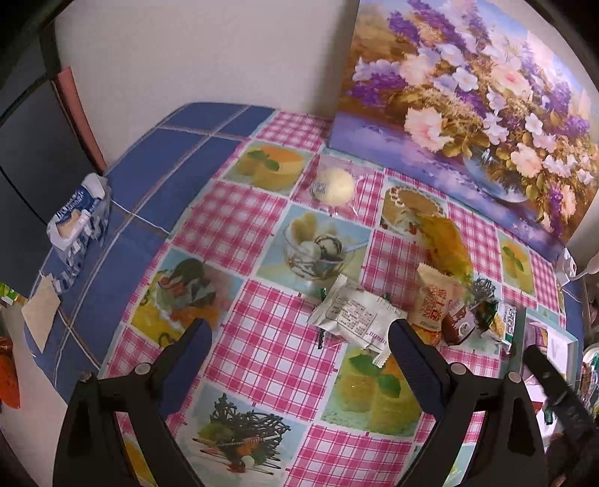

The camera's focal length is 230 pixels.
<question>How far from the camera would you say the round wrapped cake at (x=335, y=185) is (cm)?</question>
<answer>28.4</answer>
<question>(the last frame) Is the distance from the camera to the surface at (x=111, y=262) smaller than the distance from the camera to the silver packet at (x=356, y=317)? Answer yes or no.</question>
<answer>no</answer>
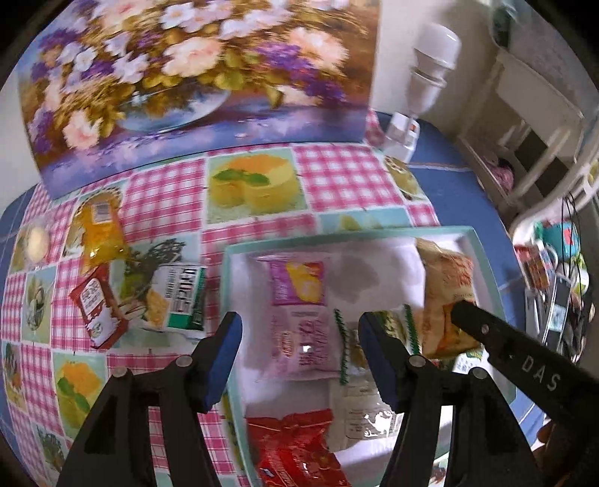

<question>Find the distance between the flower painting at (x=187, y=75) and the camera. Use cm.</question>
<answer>19.5</answer>
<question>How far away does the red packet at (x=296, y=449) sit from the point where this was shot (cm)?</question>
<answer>11.7</answer>
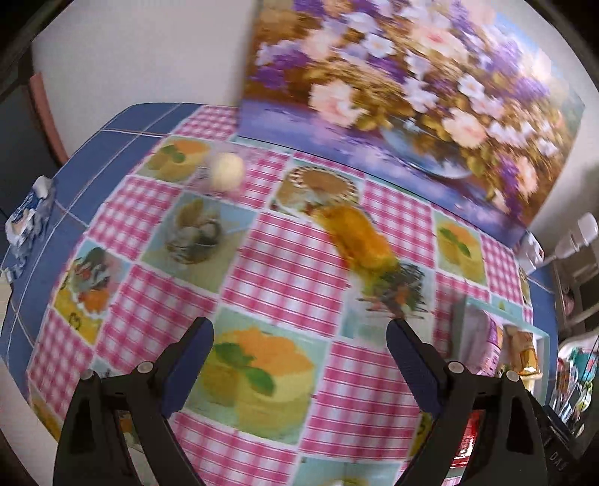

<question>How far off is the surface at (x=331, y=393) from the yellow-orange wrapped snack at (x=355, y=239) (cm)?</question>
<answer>16.2</answer>
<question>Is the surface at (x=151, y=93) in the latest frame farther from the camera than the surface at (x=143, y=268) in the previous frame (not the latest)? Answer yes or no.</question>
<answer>yes</answer>
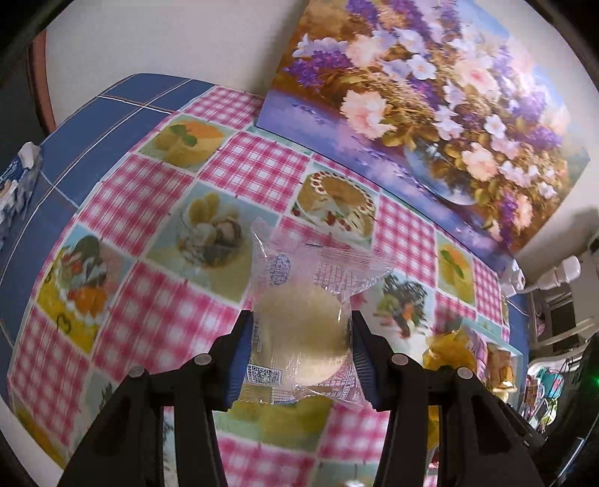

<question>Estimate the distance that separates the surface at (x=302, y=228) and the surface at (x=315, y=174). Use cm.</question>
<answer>9.9</answer>
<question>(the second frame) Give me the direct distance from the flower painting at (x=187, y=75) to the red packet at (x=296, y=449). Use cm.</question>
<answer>39.4</answer>
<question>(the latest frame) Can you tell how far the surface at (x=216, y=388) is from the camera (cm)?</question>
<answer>6.5</answer>
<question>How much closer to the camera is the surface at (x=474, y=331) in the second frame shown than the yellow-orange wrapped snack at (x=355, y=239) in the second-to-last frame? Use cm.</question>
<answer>13.9</answer>
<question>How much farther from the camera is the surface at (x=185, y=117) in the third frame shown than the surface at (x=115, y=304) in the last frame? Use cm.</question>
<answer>21.4</answer>
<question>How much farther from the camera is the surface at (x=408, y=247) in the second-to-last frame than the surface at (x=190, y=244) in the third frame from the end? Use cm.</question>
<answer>6.6</answer>
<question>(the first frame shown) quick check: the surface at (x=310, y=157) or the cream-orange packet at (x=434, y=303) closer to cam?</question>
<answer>cream-orange packet at (x=434, y=303)</answer>
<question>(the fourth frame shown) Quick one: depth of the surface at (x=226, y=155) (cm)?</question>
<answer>28.9</answer>
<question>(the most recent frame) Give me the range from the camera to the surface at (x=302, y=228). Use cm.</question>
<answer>27.3</answer>
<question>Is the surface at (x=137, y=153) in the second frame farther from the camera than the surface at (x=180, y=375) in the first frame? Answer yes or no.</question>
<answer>yes</answer>
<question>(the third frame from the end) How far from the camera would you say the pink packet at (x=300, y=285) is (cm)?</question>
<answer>17.0</answer>
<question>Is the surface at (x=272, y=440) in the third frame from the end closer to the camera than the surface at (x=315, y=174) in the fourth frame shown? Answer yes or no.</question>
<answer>yes</answer>
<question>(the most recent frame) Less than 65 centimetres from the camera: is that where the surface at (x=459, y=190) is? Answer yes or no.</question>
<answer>yes</answer>
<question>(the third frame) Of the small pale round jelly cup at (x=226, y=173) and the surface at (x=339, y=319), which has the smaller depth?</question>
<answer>surface at (x=339, y=319)</answer>
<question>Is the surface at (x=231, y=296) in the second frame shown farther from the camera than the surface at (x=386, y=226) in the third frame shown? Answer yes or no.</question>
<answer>no</answer>
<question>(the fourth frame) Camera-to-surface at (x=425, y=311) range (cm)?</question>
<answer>27.9</answer>
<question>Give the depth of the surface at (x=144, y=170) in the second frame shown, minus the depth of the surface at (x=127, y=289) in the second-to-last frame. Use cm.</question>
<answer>5.6</answer>
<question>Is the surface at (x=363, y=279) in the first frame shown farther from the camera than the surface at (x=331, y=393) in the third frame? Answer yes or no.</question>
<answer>yes</answer>
